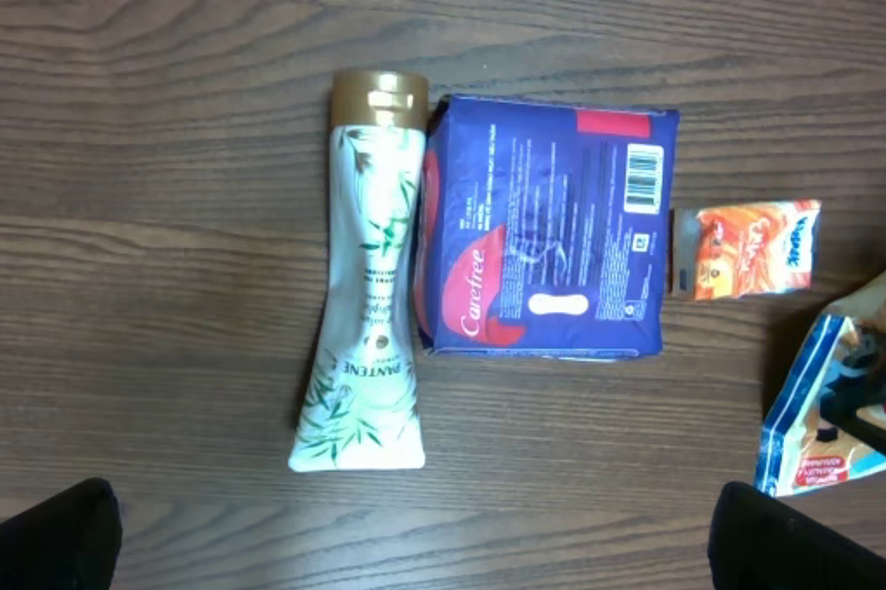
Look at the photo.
Question: Distance from the blue pack near column 541, row 242 to the snack packet near column 742, row 249, in centimeters? No need to be exact. Use a full sentence.
Answer: The 3D distance between the snack packet near column 742, row 249 and the blue pack near column 541, row 242 comes to 13 cm.

Question: Would the blue pack go between two walls 24 cm apart?
Answer: yep

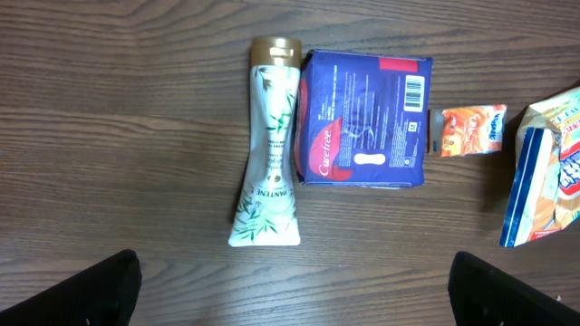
Question: Distance from the snack packet near column 466, row 132 to the blue pack near column 361, row 127, in centimeters? No need to be exact. Use a full sentence.
Answer: The 3D distance between the blue pack near column 361, row 127 and the snack packet near column 466, row 132 comes to 13 cm.

